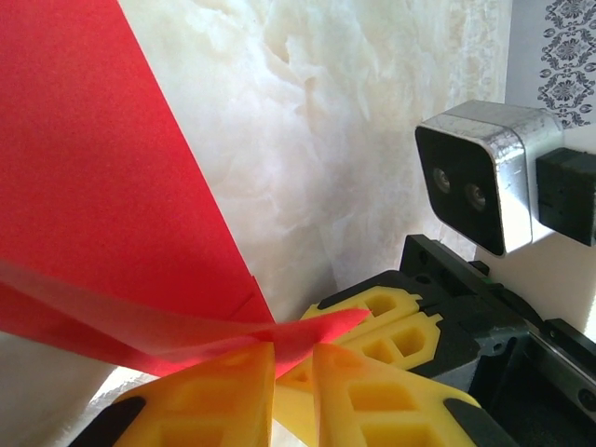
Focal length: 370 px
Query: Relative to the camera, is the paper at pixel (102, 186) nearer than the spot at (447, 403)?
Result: No.
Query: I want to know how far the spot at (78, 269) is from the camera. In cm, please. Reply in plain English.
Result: The camera is 8.2cm from the spot at (78, 269).
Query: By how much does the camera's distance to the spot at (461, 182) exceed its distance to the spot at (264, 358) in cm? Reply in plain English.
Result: Depth difference is 2.6cm.
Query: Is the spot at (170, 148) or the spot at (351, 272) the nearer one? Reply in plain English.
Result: The spot at (170, 148) is closest.
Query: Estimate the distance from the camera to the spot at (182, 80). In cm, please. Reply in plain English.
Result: Looks like 9.8cm.
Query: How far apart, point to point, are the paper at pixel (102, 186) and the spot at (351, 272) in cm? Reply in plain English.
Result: Roughly 13.3cm.
